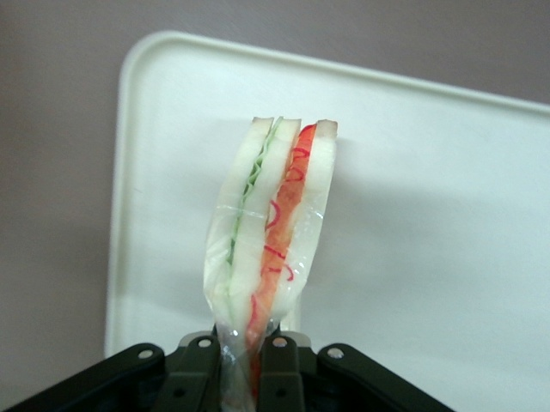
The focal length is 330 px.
[INFO] farther of the sandwich seen at (271, 233) and the surface at (91, 116): The surface at (91, 116).
[INFO] the tray seen at (447, 223) distance to camera: 22.5cm.
[INFO] deeper object, the surface at (416, 144) vs the surface at (258, 242): The surface at (416, 144).
[INFO] range the sandwich seen at (271, 233) to the tray seen at (447, 223): 14.6cm.
[INFO] the surface at (467, 75) range from camera: 20.3cm.
